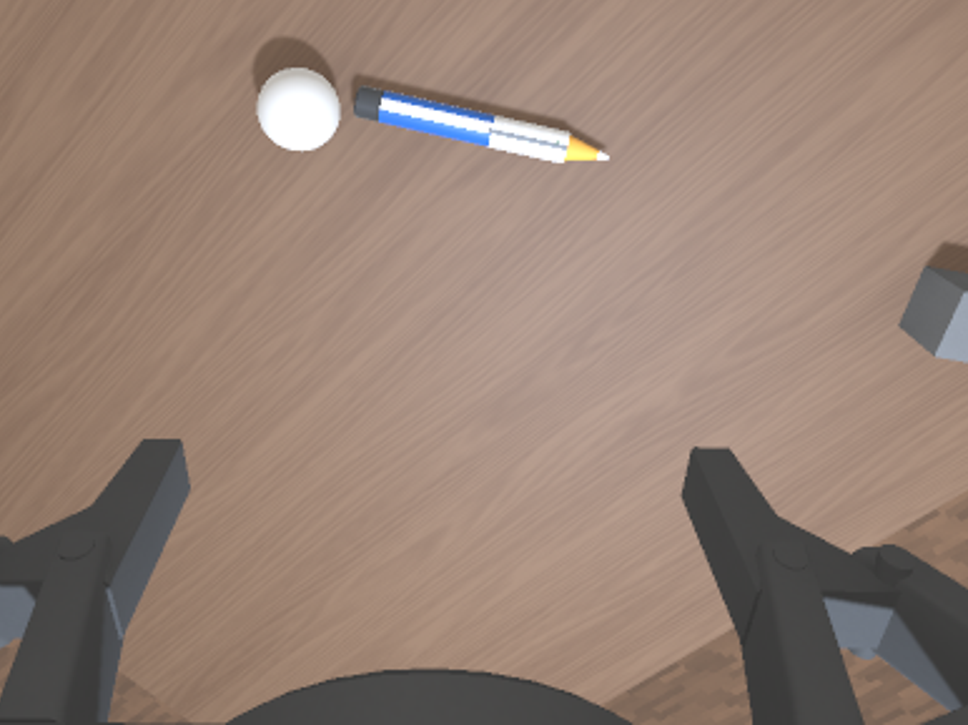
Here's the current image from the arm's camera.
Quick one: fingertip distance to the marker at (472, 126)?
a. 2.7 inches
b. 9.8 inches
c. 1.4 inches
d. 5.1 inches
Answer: b. 9.8 inches
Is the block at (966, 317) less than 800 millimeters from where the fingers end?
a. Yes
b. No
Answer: a. Yes
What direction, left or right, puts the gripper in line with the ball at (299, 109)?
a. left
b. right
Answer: a. left
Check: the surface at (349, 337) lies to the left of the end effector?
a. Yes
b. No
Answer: a. Yes
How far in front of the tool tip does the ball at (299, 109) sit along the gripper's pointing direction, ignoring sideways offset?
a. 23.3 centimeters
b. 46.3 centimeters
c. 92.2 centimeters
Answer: a. 23.3 centimeters
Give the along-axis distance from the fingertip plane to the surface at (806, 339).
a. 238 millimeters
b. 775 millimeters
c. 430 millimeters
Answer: a. 238 millimeters
